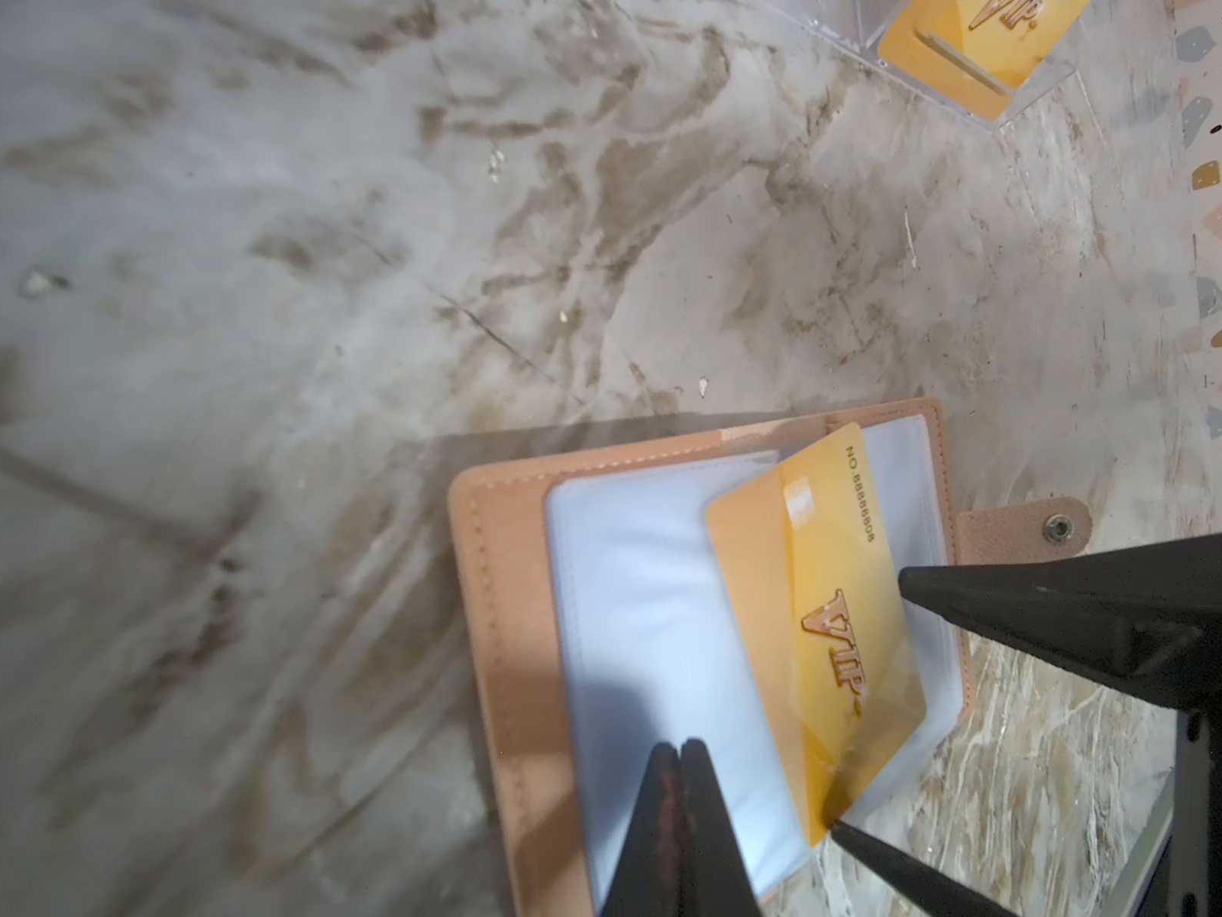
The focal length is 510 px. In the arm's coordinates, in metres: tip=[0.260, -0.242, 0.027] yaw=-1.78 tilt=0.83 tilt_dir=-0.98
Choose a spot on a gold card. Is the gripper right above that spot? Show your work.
Gold card: pixel (796, 529)
Where the gripper would land: (631, 740)
Offset right in the image: about 0.036 m
Offset up in the image: about 0.040 m
Image right, in the arm's axes = (cos(yaw), sin(yaw)) = (cos(-1.78), sin(-1.78)) = (-0.208, -0.978)
Image up, in the arm's axes = (-sin(yaw), cos(yaw)) = (0.978, -0.208)
Move = offset right * image right + offset up * image up = 0.036 * (-0.208, -0.978) + 0.040 * (0.978, -0.208) = (0.032, -0.044) m
New position = tip + move = (0.260, -0.242) + (0.032, -0.044) = (0.292, -0.286) m
Distance to move = sqrt(0.032^2 + (-0.044)^2) = 0.054 m
Lined up (within 0.02 m)? 0.054 >= 0.02, so no
